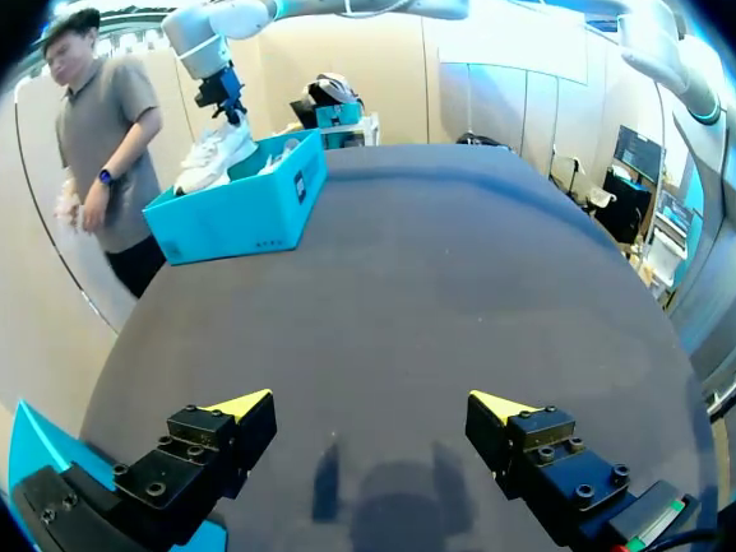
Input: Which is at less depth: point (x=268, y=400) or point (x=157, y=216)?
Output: point (x=268, y=400)
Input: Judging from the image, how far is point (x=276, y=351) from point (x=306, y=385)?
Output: 62 mm
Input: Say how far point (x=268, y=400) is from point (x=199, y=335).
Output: 291 mm
